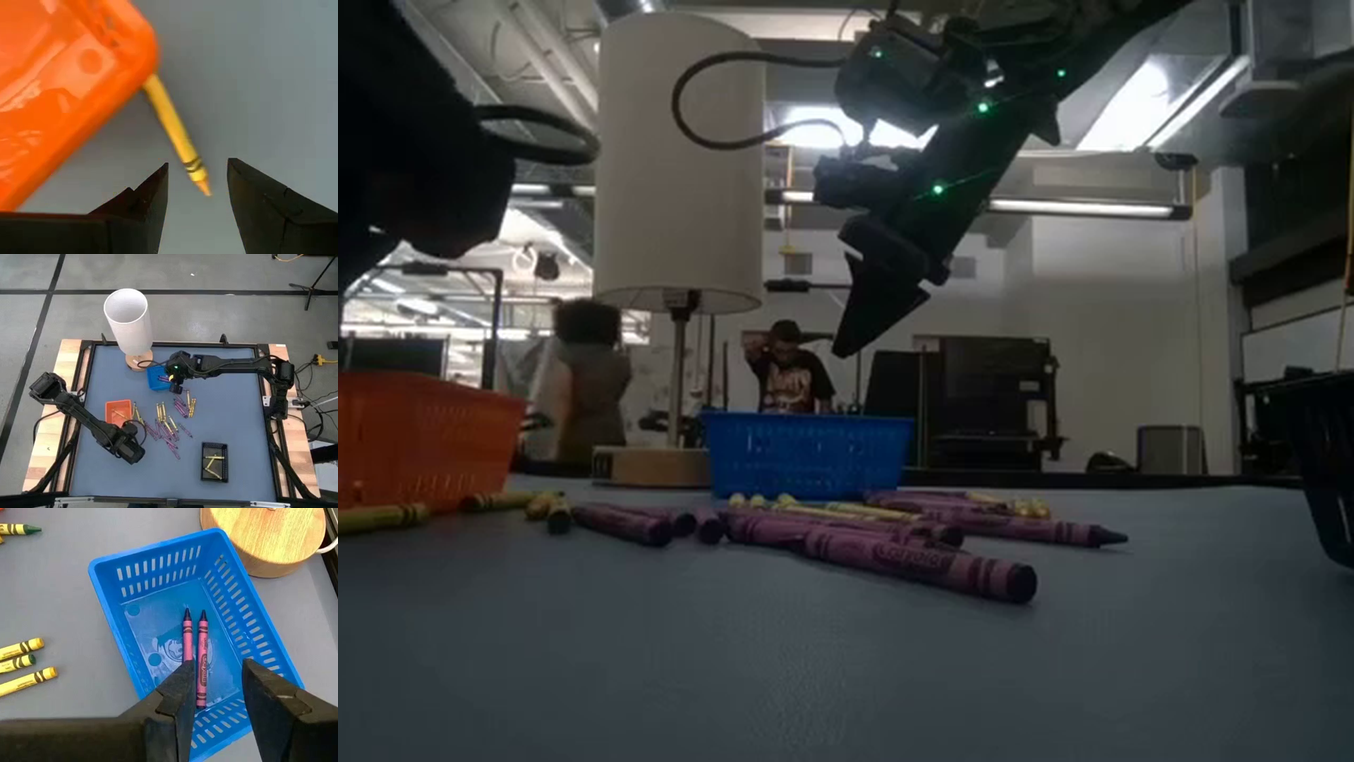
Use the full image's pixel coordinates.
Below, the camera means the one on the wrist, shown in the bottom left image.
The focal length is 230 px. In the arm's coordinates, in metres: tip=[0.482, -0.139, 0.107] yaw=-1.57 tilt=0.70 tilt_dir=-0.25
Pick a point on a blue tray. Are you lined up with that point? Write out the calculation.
Blue tray: at (112, 571)
Going straight down, the gripper lands at: (181, 689)
Offset right in the picture ~ -0.063 m
Offset up in the picture ~ 0.082 m
Picture right, in the arm's axes = (cos(yaw), sin(yaw)) = (cos(-1.57), sin(-1.57)) = (0.001, -1.000)
Picture up, in the arm's axes = (-sin(yaw), cos(yaw)) = (1.000, 0.001)
Move = offset right * picture right + offset up * picture up = -0.063 * (0.001, -1.000) + 0.082 * (1.000, 0.001) = (0.082, 0.063) m
New position = tip + move = (0.482, -0.139) + (0.082, 0.063) = (0.564, -0.076) m
Length of the move = sqrt(0.082**2 + 0.063**2) = 0.103 m
Lined up (within 0.02 m)? 0.103 >= 0.02, so no
